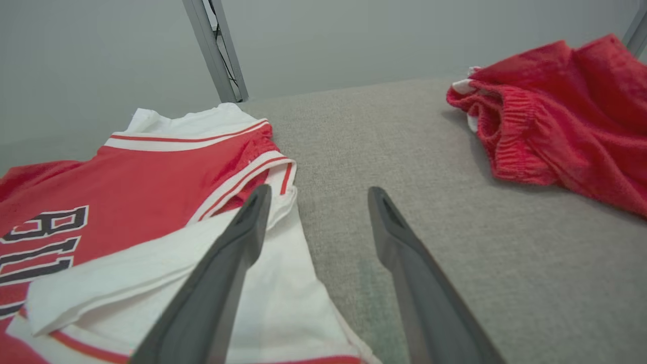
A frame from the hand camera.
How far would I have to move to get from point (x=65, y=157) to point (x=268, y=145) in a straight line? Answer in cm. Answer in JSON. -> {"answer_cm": 26.0}
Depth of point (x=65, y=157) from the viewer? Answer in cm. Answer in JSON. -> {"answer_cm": 27.1}
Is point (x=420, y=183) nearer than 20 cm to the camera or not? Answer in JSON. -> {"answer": true}
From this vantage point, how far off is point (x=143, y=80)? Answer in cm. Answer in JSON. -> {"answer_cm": 55.2}
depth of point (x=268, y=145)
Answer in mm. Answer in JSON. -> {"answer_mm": 195}
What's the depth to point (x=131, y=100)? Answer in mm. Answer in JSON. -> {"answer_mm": 575}
